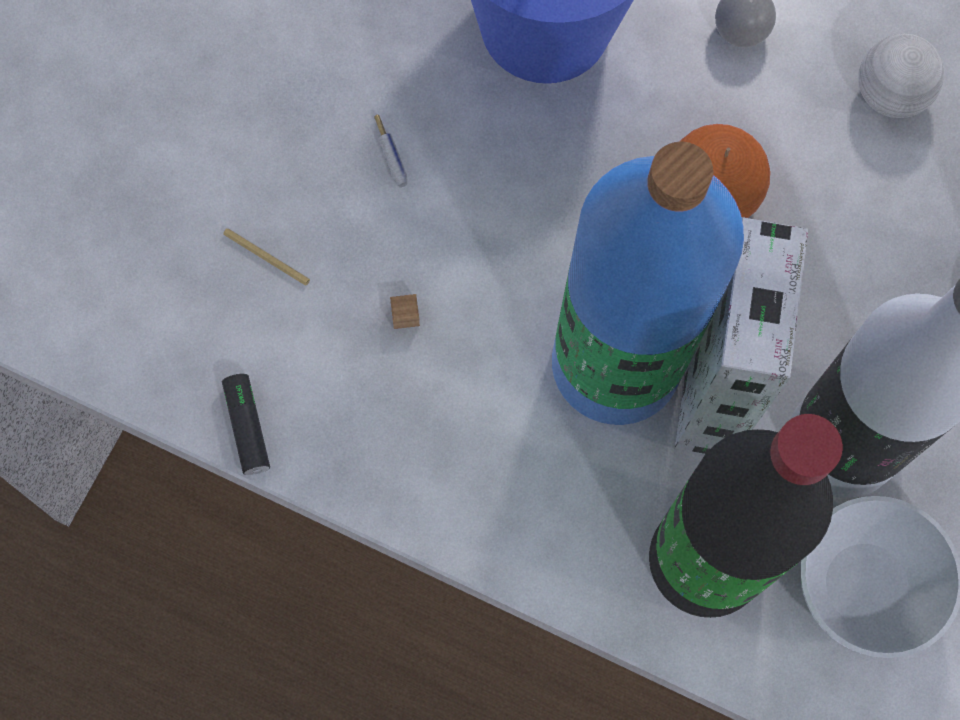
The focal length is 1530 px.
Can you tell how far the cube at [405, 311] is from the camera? 40.3 in
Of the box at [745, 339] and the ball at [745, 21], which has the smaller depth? The box
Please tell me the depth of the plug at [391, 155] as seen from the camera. 42.0 in
